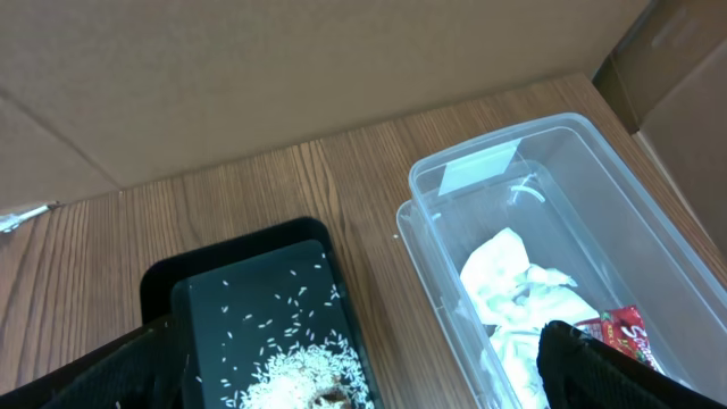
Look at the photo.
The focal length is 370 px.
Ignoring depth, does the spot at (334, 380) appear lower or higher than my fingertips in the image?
Lower

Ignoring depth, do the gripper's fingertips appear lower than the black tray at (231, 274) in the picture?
Yes

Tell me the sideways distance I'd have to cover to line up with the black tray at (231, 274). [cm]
Left: 14.4 cm

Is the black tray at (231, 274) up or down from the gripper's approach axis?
Down

